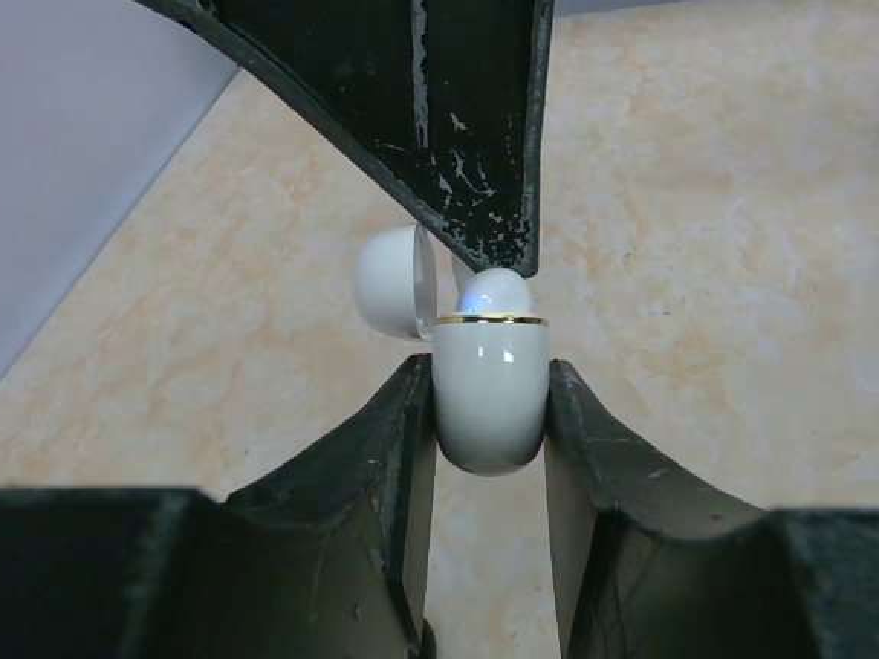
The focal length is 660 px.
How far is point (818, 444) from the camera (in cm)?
30.9
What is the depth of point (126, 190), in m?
0.642
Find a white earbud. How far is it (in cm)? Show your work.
Position in the image: (488, 338)
Edge pixels: (402, 229), (535, 453)
Size in pixels = √((535 - 402)² + (453 - 229)²) = 261 px
Actual size ≈ 4.8 cm
Distance from the camera = focal length · actual size / size in pixels = 660 · 4.8 / 261 = 12.1 cm
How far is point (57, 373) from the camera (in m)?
0.484
